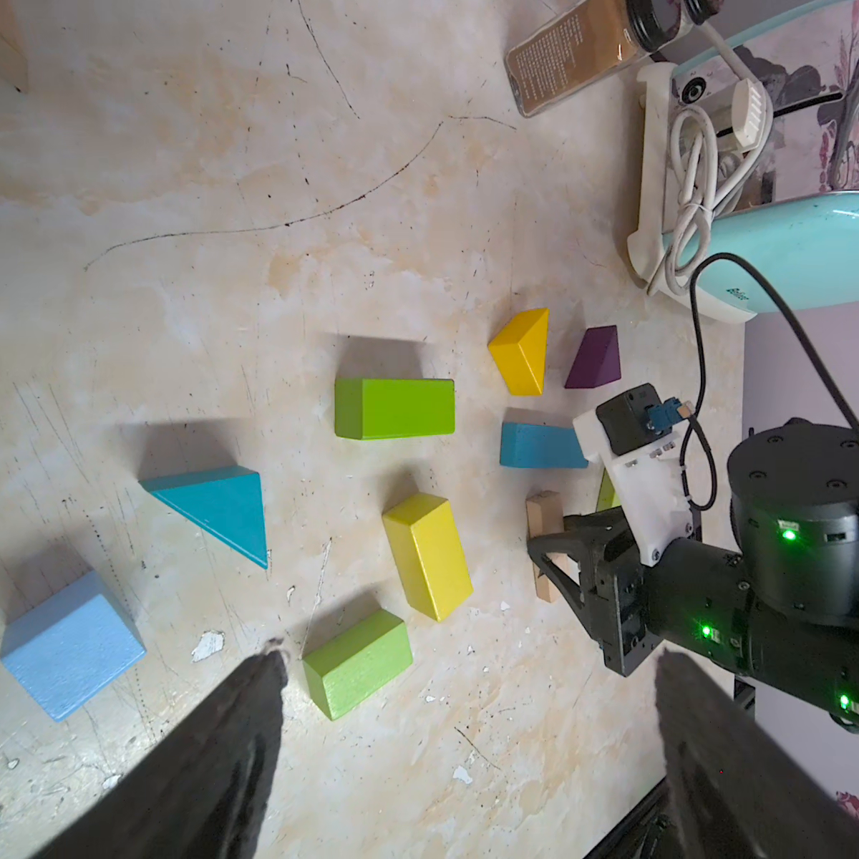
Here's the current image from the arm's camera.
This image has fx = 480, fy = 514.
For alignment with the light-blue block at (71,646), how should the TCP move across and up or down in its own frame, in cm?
The in-plane displacement from the gripper axis to the light-blue block at (71,646) amounts to 13.2 centimetres to the left and 5.2 centimetres down.

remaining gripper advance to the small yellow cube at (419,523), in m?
Approximately 0.145 metres.

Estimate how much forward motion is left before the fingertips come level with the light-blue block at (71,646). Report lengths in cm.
4.9 centimetres.

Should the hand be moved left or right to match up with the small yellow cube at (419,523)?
Left, judging by the image.

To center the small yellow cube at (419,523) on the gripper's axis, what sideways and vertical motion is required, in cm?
Go 2.1 centimetres to the left and 8.0 centimetres down.

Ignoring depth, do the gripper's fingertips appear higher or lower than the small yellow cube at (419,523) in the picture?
In the picture, the gripper's fingertips appear lower than the small yellow cube at (419,523).

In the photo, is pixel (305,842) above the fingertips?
No.

